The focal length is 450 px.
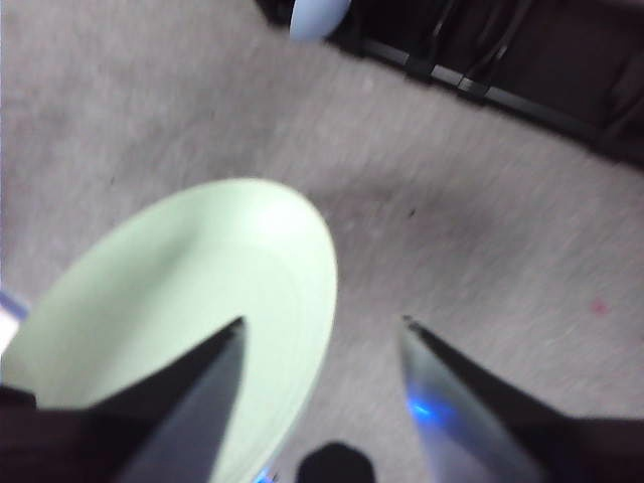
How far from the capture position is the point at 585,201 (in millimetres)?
358

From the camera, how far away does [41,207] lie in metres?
0.47

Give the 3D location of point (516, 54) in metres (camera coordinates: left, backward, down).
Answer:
(-0.153, -0.375, -0.152)

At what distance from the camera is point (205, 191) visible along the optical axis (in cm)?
30.2

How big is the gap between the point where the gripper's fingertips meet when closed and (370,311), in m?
0.26

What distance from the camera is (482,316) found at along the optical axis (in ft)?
1.20

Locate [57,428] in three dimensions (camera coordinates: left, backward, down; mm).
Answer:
(33, -55, 23)

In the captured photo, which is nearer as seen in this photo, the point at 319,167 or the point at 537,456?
the point at 537,456

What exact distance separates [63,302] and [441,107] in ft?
1.05

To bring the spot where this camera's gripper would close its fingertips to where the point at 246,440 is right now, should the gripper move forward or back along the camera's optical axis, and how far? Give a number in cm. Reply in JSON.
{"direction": "forward", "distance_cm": 7.3}

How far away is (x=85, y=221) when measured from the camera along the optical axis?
45.9 centimetres

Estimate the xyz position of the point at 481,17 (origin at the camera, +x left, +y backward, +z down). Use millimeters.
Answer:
(-127, -381, -186)

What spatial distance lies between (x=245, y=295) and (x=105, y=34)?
1.227ft

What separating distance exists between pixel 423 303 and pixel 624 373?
0.506ft

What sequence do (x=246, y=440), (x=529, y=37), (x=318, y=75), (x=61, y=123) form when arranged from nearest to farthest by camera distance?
(x=246, y=440) → (x=529, y=37) → (x=318, y=75) → (x=61, y=123)

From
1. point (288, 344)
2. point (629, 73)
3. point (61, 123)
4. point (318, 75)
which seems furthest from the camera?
point (61, 123)

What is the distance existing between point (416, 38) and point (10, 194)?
17.40 inches

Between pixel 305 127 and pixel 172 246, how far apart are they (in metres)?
0.18

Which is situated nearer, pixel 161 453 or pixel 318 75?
pixel 161 453

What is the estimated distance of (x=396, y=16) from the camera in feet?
1.31

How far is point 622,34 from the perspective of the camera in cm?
35.8

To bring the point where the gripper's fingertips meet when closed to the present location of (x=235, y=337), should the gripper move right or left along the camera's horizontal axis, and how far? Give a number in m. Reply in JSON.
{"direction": "left", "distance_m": 0.024}

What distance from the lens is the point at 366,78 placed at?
411 mm

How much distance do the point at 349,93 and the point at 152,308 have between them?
0.25m

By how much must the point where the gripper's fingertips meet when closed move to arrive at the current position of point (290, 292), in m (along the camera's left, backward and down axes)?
(0.023, -0.125, 0.004)

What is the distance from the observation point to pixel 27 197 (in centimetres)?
47.8

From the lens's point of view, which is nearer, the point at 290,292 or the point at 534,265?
the point at 290,292
